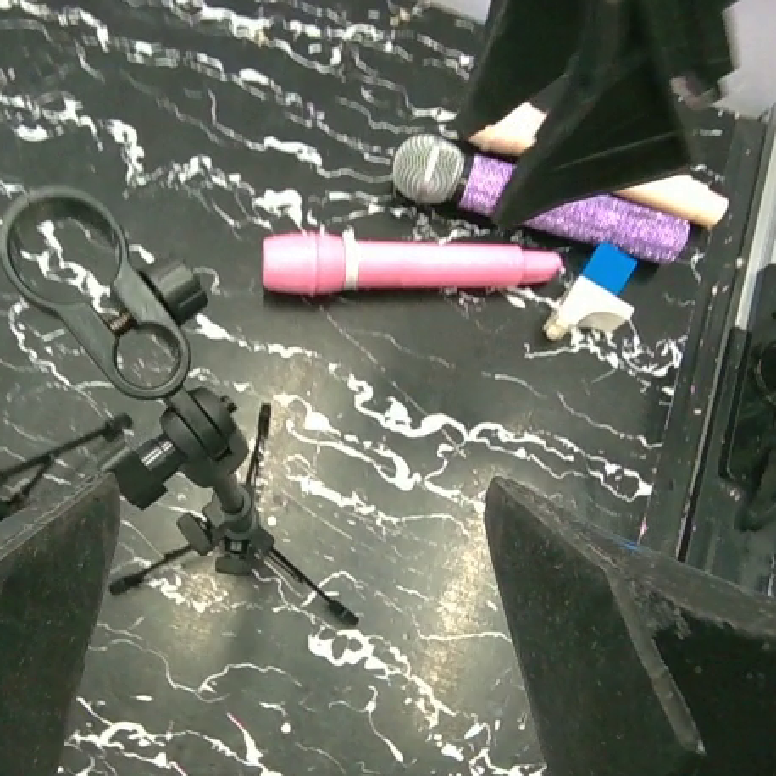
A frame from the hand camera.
Poking the purple glitter microphone near (429, 161) so it drifts away from the pink microphone near (309, 263): right or left side, as the camera sees it?
Answer: left
With the photo rotated by two full turns, is the purple glitter microphone near (429, 161) to the left or right of the pink microphone near (309, 263)?
Answer: right
